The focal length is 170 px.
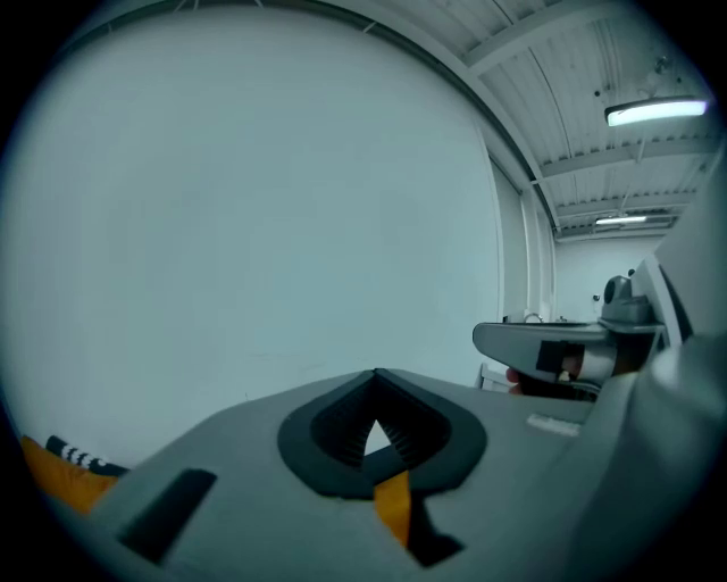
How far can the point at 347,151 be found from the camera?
38.4 centimetres

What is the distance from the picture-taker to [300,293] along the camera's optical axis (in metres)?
0.347

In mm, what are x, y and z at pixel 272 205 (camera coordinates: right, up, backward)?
(-198, 174, -312)

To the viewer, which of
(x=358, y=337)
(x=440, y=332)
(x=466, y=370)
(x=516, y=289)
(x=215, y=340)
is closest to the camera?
(x=215, y=340)

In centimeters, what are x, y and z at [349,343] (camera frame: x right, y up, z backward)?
(-4.2, -13.4, -40.1)

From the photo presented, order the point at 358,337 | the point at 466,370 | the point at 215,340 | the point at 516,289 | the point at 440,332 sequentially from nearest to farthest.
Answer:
the point at 215,340, the point at 358,337, the point at 440,332, the point at 466,370, the point at 516,289

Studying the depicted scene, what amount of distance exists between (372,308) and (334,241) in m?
0.187

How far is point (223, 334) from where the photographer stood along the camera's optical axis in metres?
0.273

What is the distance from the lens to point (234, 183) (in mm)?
270

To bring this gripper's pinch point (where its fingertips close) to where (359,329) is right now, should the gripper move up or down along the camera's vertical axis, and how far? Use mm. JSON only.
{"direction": "down", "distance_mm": 47}

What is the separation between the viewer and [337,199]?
1.245ft

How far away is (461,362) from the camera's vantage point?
0.633 meters

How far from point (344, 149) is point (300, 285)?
374mm

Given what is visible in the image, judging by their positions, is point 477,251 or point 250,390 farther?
point 477,251

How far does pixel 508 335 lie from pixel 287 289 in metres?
0.355

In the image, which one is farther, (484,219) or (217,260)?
(484,219)

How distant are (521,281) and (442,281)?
5.546ft

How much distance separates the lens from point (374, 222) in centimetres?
42.7

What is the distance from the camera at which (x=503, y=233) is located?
1178 millimetres

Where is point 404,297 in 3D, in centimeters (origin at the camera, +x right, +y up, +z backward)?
(10.8, -2.6, -47.8)

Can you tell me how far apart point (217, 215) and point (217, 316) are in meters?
0.200

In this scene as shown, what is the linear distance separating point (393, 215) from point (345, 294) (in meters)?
0.259

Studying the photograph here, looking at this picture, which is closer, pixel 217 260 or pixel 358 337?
pixel 217 260

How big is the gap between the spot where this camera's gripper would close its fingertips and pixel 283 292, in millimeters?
287

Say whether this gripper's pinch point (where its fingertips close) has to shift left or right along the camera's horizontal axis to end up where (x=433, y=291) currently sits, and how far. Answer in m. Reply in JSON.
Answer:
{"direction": "right", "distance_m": 0.207}

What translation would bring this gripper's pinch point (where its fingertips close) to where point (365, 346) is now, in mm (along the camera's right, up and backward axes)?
(-12, -93, -311)

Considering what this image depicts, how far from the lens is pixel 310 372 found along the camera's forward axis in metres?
0.357
